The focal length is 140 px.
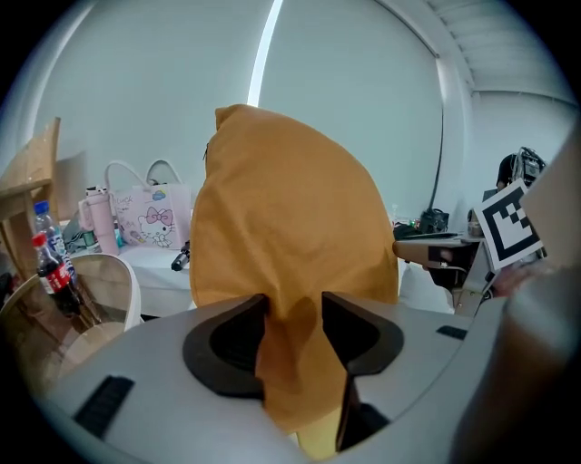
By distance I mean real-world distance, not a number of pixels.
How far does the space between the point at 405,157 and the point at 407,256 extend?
0.993 metres

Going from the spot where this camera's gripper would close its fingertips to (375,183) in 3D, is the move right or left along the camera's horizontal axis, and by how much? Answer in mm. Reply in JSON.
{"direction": "right", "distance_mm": 481}

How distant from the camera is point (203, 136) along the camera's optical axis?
0.447m

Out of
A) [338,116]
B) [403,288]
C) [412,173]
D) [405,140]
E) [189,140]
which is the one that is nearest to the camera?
[403,288]

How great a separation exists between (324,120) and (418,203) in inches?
43.28

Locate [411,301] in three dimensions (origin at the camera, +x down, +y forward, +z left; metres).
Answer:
(0.225, 0.313, -0.371)

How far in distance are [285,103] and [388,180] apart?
0.729 metres

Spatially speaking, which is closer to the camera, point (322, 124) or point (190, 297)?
point (190, 297)

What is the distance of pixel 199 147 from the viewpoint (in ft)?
1.508

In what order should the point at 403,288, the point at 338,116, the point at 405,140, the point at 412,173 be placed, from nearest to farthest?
the point at 403,288
the point at 338,116
the point at 405,140
the point at 412,173

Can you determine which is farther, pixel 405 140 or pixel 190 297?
pixel 405 140

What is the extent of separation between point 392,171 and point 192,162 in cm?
109.8

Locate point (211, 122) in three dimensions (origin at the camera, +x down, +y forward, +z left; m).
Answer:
(-0.445, 0.435, 0.334)

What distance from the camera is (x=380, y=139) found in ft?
2.003

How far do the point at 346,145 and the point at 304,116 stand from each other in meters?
0.241

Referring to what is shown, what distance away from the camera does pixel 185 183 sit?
50.1 cm

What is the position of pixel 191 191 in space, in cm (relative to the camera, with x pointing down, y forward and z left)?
(-17.0, 52.6, 45.8)

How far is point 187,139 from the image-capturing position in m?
0.426

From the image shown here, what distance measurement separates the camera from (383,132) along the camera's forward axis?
1.971 feet

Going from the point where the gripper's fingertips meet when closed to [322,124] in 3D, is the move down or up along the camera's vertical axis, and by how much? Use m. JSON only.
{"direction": "up", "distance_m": 0.513}

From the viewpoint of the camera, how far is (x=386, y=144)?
63.4 cm

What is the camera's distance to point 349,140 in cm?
56.7

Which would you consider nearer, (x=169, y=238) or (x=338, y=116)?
(x=169, y=238)

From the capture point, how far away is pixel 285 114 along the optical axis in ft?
1.478

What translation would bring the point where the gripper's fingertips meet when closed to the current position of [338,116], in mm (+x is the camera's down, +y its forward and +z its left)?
(-575, 396, -204)

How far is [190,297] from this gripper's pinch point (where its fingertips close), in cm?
52.5

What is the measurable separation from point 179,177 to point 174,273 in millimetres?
413
